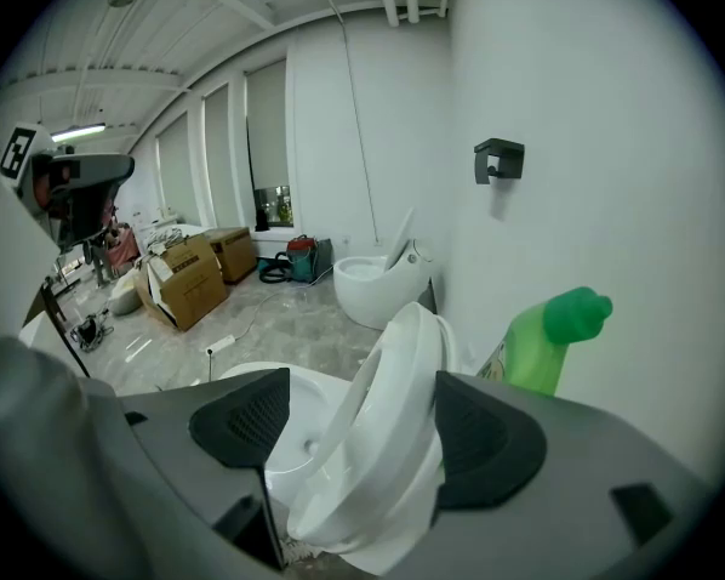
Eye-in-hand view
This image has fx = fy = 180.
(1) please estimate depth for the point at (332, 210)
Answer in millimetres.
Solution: Approx. 1733 mm
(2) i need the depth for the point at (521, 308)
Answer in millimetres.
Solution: Approx. 387 mm
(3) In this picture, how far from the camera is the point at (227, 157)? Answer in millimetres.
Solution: Approx. 1674 mm
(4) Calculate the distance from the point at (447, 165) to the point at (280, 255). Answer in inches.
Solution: Approx. 75.7 in
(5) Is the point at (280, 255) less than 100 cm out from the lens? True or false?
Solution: False
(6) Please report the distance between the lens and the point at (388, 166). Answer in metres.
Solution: Approx. 1.392 m
